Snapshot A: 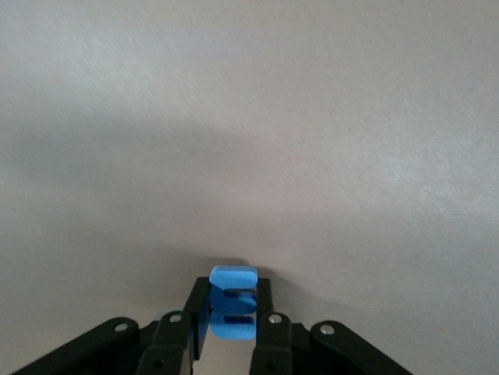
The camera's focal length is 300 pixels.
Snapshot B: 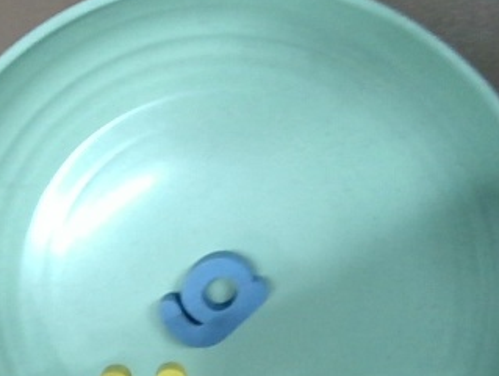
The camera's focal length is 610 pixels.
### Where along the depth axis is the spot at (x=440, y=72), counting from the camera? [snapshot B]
roughly 0.174m

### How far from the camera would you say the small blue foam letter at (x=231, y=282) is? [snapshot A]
roughly 0.147m

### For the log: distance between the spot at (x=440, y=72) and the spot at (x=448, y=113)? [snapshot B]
roughly 0.013m

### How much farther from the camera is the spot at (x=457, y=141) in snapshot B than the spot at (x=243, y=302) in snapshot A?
0.036m

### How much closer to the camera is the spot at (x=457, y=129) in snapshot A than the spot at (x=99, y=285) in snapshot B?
0.045m

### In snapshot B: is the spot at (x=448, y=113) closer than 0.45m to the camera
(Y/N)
Y

